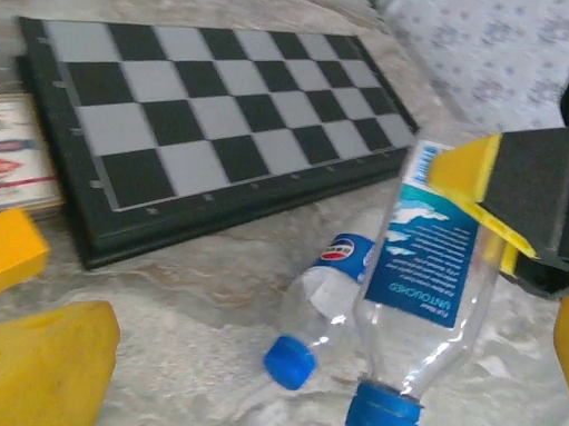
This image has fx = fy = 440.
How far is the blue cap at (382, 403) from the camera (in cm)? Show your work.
Real size ≈ 2.9 cm
Endpoints: (351, 403), (419, 403)
Size in the image = 419 - 351 = 68 px
Depth = focal length * real size / size in the image = 440 * 2.9 / 68 = 18.8 cm
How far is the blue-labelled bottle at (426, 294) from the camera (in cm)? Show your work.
Real size ≈ 5.5 cm
Endpoints: (367, 274), (484, 315)
Size in the image = sqrt((484 - 367)^2 + (315 - 274)^2) = 124 px
Depth = focal length * real size / size in the image = 440 * 5.5 / 124 = 19.5 cm
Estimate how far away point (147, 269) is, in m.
0.29
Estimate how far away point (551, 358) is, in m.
0.46
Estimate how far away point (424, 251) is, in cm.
19.9
